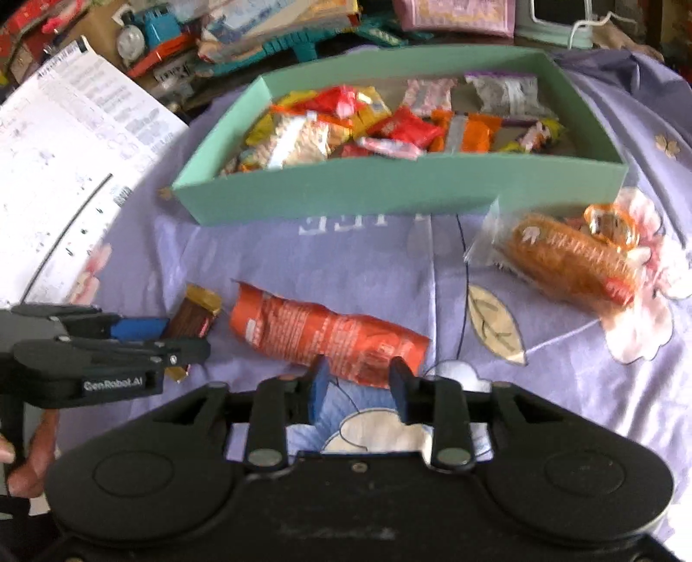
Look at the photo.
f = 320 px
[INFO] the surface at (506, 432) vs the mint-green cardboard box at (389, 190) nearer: The surface at (506, 432)
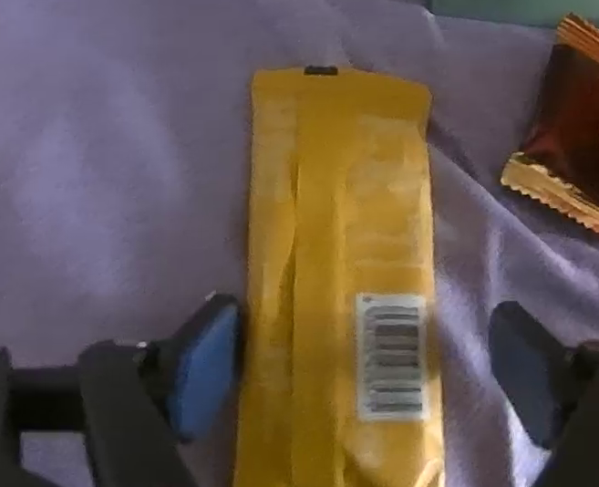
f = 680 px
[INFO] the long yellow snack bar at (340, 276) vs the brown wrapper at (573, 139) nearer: The long yellow snack bar
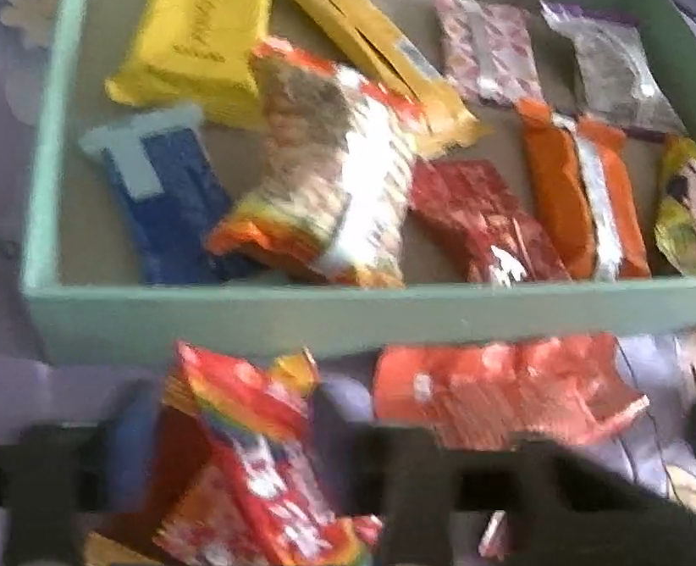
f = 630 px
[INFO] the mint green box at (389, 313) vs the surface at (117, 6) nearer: The mint green box at (389, 313)
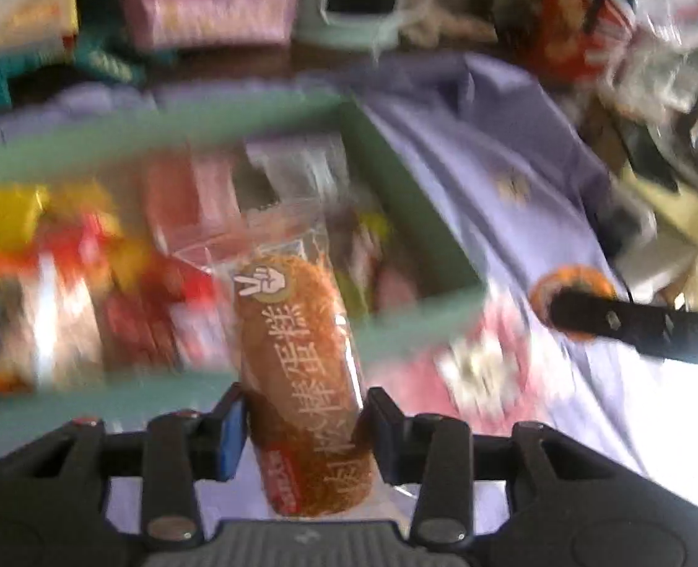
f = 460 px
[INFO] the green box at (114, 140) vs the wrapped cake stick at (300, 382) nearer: The wrapped cake stick
